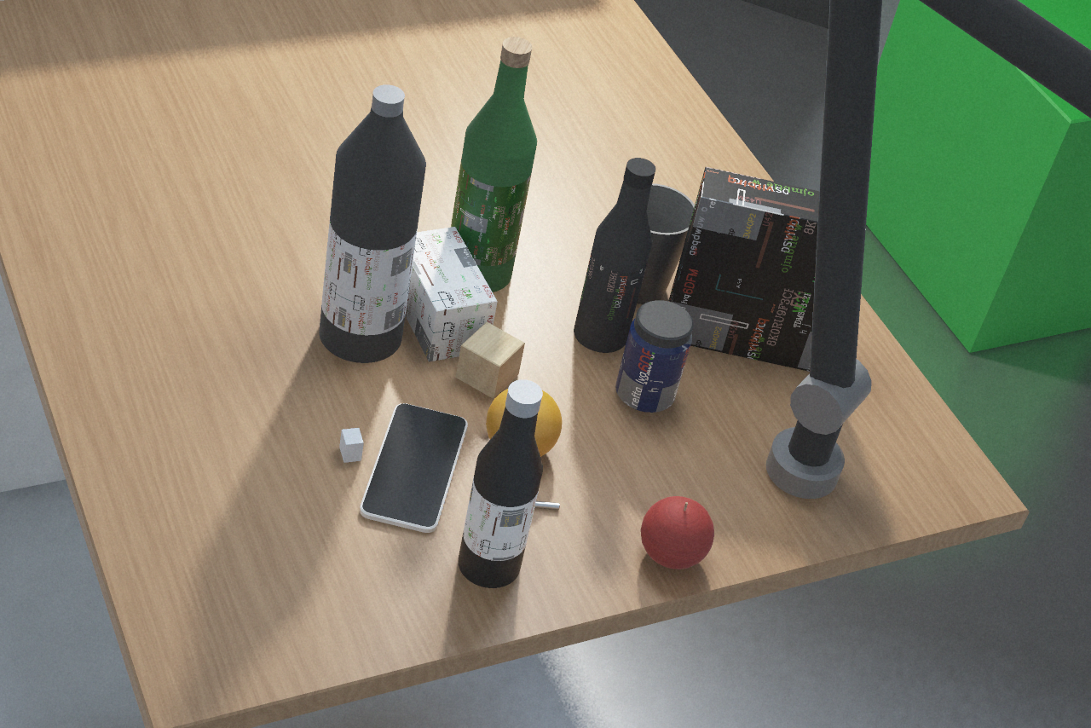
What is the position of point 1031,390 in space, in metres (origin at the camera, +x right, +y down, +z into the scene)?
(0.921, 0.051, 3.399)

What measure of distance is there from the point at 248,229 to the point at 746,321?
1.837ft

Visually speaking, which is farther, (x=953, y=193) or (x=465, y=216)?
(x=953, y=193)

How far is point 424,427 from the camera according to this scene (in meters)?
1.81

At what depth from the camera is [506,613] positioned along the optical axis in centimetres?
166.2

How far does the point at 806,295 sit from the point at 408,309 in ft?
1.39

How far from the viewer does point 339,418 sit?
1.81 meters

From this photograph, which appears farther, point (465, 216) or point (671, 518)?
point (465, 216)

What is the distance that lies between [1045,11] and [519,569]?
2.08m

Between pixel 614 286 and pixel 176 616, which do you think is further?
pixel 614 286

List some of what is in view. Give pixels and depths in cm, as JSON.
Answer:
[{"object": "box", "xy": [446, 294], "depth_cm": 185.7}]

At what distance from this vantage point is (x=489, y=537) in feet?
5.36

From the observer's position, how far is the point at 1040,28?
1448 mm

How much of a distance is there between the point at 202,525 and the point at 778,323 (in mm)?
654

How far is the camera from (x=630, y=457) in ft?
6.01

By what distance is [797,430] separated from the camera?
1803 mm

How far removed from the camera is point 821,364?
1733mm

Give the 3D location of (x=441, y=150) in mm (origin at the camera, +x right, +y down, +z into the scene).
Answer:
(-125, -256, 2154)
